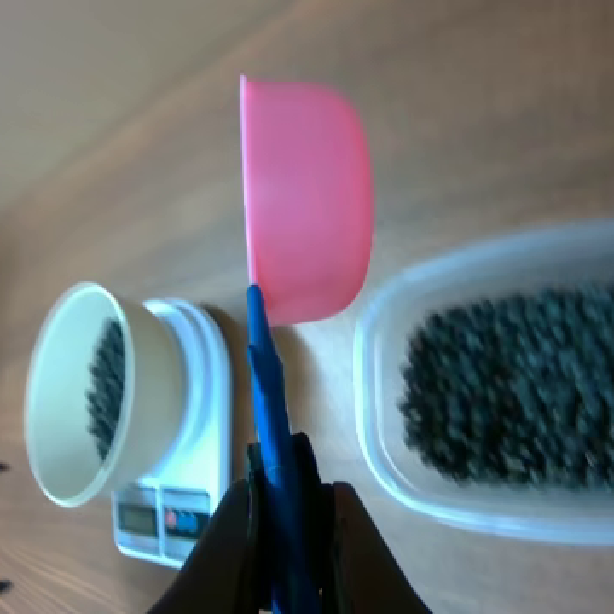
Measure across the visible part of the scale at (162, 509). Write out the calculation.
Actual size ≈ 21.4 cm
Opposite edges: (158, 563), (200, 308)
Apparent size = sqrt((200 - 158)^2 + (563 - 308)^2) = 258 px
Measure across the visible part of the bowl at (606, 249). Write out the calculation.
Actual size ≈ 12.1 cm
Opposite edges: (570, 225), (570, 543)
Apparent size = 543 - 225 = 318 px
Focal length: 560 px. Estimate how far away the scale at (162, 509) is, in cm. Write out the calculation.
Distance = focal length * actual size / apparent size = 560 * 21.4 / 258 = 46.4 cm
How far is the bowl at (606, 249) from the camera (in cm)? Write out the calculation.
Distance = focal length * actual size / apparent size = 560 * 12.1 / 318 = 21.3 cm
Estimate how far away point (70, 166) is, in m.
0.758
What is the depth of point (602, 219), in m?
0.278
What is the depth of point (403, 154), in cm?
37.1
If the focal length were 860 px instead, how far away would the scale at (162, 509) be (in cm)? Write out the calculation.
Distance = focal length * actual size / apparent size = 860 * 21.4 / 258 = 71.3 cm
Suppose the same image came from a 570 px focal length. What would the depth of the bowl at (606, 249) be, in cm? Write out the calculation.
Distance = focal length * actual size / apparent size = 570 * 12.1 / 318 = 21.7 cm
